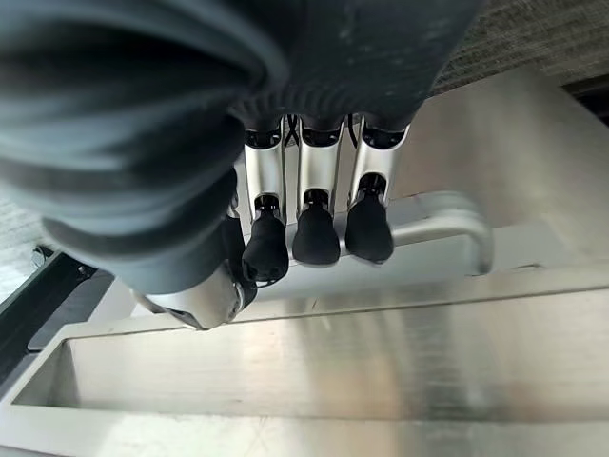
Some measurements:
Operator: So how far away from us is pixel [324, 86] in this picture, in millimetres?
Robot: About 73 mm.
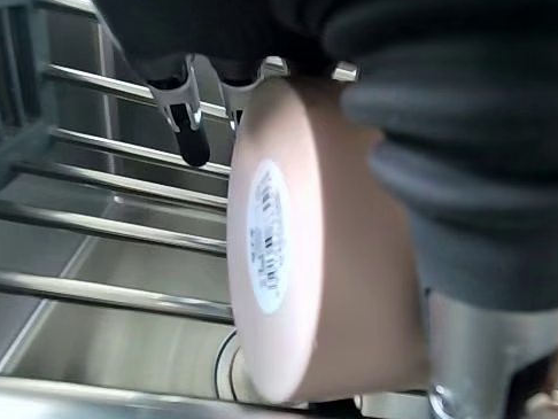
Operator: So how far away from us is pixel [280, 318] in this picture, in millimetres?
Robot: About 88 mm.
